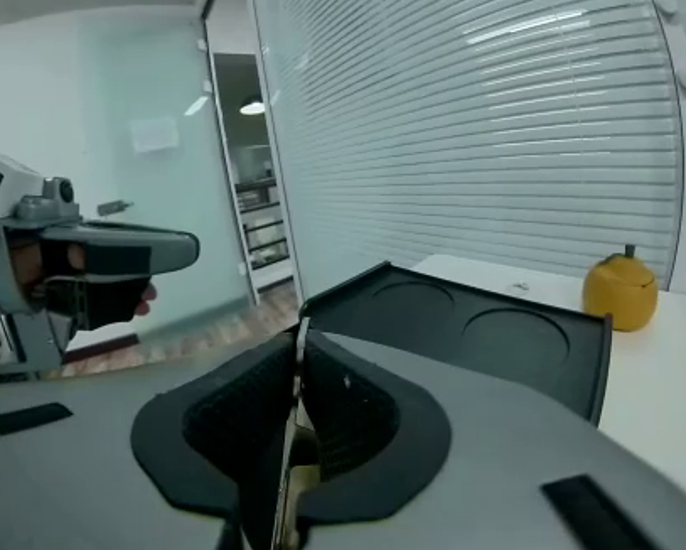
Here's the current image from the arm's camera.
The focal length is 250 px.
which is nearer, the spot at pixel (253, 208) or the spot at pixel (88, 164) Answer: the spot at pixel (88, 164)
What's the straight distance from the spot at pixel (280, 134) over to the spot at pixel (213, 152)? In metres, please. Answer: 0.97 metres
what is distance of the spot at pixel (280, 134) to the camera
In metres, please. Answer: 0.86 metres
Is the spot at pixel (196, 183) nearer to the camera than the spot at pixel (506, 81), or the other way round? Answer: the spot at pixel (506, 81)
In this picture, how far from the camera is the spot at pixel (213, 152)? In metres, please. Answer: 1.50 metres
